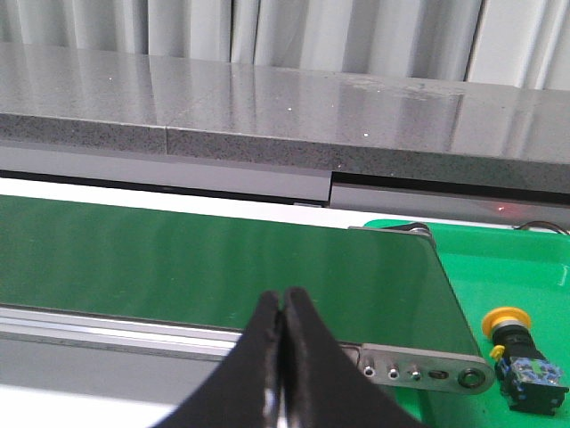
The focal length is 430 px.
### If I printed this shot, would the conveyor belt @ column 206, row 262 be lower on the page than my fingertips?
no

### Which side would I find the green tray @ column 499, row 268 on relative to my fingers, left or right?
right

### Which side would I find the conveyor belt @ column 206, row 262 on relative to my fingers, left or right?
left

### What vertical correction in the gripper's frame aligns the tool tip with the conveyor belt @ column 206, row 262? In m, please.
down: 0.087 metres

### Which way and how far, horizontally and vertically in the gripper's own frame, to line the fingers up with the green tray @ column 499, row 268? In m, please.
right: 0.225 metres / down: 0.154 metres

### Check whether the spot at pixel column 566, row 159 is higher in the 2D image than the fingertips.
yes

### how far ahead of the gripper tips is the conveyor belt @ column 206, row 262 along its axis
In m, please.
about 0.198 metres

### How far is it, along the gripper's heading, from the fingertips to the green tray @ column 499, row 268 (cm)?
about 30.7 centimetres

